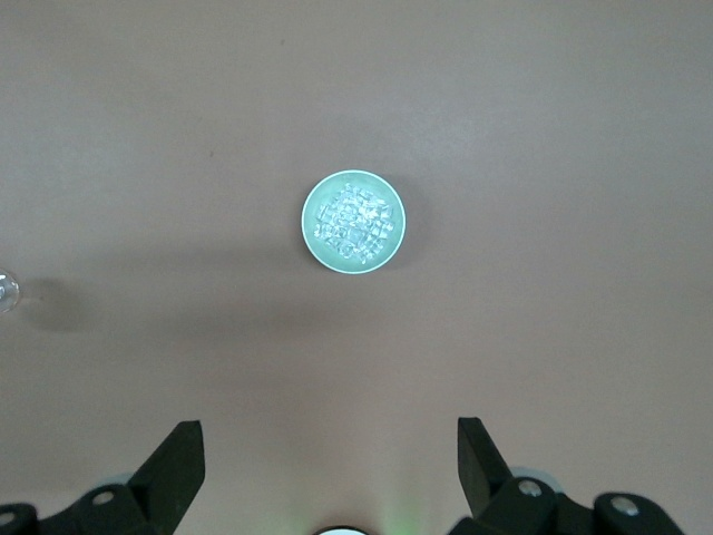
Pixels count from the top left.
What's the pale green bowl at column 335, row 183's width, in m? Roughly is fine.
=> 0.13 m
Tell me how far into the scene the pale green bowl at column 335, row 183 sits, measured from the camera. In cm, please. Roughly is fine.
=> 57 cm
